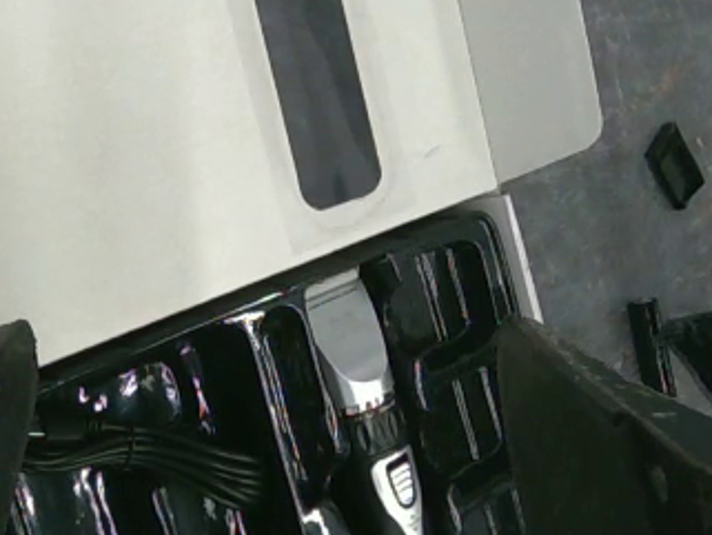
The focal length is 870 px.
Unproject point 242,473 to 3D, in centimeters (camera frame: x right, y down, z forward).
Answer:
(-4.4, 7.9, 33.7)

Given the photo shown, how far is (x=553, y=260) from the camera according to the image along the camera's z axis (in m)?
0.542

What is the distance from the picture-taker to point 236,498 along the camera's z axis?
33.6 centimetres

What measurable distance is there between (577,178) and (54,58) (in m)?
0.375

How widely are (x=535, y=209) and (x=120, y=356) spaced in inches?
11.89

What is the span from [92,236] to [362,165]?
124mm

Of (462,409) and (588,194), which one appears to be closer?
(462,409)

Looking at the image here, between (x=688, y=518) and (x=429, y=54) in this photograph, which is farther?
(x=429, y=54)

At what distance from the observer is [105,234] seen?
0.283 m

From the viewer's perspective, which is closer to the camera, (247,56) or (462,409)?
(247,56)

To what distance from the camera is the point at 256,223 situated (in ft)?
1.066

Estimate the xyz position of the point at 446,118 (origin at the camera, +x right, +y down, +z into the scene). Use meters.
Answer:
(0.040, -0.067, 0.395)

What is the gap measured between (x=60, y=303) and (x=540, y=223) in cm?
33.3

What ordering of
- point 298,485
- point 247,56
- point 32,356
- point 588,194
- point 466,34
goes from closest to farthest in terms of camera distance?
point 32,356 < point 247,56 < point 298,485 < point 466,34 < point 588,194

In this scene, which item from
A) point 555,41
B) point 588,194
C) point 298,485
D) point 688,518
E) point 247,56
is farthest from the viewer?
point 588,194

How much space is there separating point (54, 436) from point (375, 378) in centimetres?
14.0

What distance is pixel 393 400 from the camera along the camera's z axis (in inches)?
15.14

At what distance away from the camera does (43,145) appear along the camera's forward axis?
0.268m

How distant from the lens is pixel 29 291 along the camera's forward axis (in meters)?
0.266

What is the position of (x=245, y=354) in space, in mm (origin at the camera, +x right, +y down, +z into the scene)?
(-44, 34, 339)

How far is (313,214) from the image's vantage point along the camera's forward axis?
0.344 metres

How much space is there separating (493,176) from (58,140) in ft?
0.702

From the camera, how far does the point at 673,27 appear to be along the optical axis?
0.645 m
